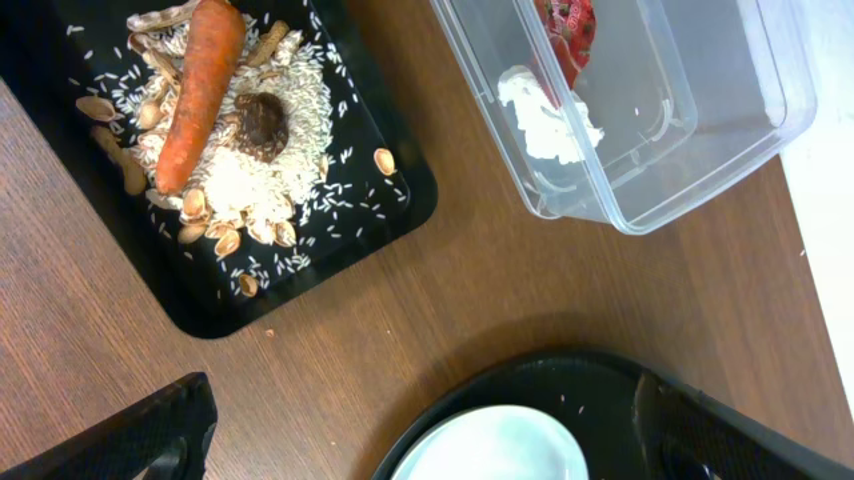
finger alignment to the carrot seen at (218, 27): Left by 12.6 centimeters, then up by 7.4 centimeters.
the black rectangular tray seen at (188, 279) left or right of hand: Left.
the black rectangular tray seen at (188, 279) approach depth from fingertips: 17.9 centimeters.
